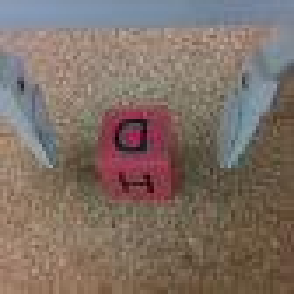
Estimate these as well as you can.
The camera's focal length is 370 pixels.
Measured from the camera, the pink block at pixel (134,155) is 6.6 inches away.
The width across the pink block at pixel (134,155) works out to 1.3 inches.
